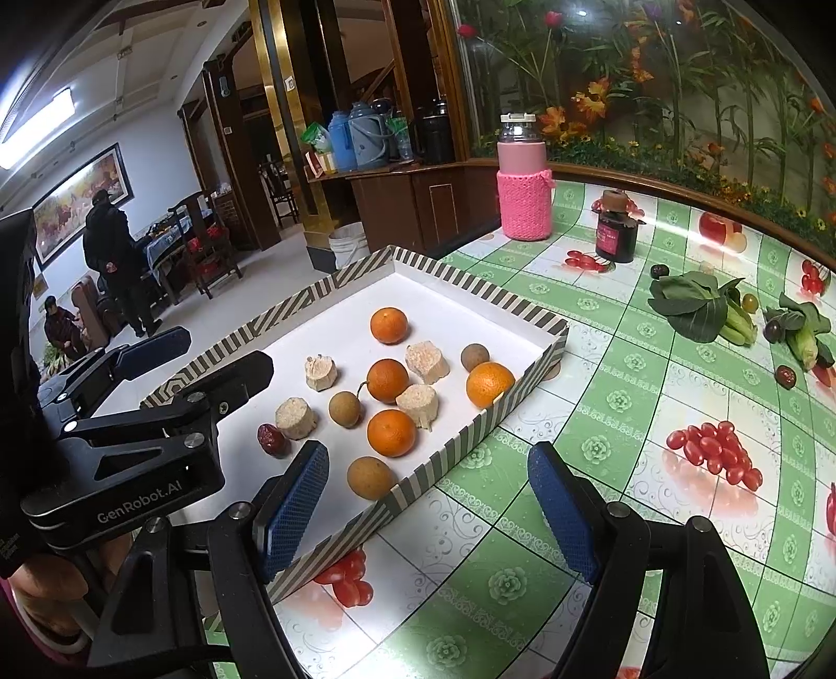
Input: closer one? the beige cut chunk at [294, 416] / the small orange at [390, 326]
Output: the beige cut chunk
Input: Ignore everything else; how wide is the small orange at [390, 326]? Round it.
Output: approximately 3 cm
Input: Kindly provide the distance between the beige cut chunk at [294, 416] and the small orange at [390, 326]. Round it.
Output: approximately 11 cm
